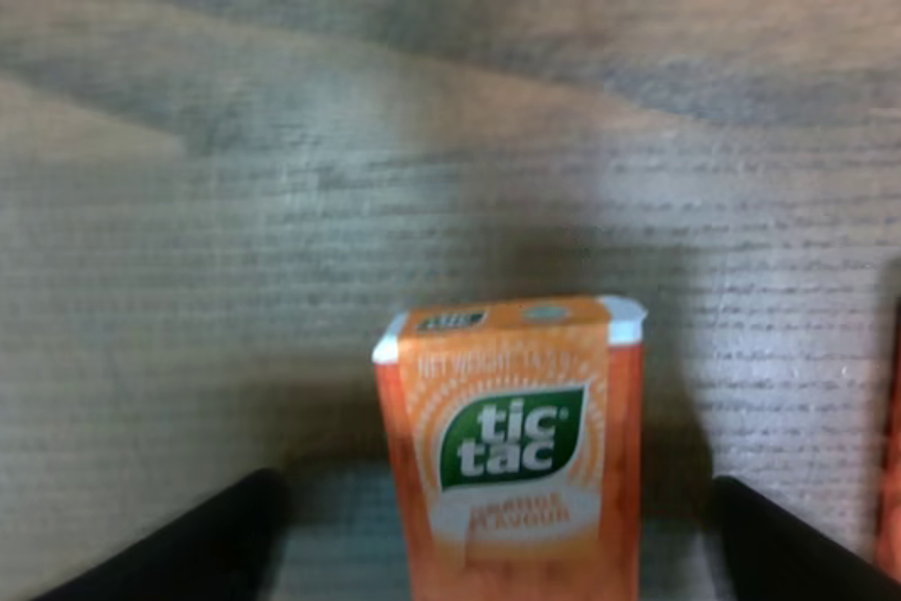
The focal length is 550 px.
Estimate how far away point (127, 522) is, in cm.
9.8
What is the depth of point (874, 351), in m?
0.092
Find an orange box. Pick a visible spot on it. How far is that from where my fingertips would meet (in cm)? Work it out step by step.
Where the fingertips would meet: at (485, 508), depth: about 9.6 cm
Orange box: at (508, 377), depth: about 7.2 cm
Forward = object depth - fingertip depth = 7.2 - 9.6 = -2.4 cm
Right of the fingertips: about 0.3 cm
Down from the fingertips: about -2.6 cm
Distance = sqrt(forward^2 + right^2 + down^2) = sqrt((-2.4)^2 + 0.3^2 + (-2.6)^2) = 3.6 cm
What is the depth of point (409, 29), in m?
0.078
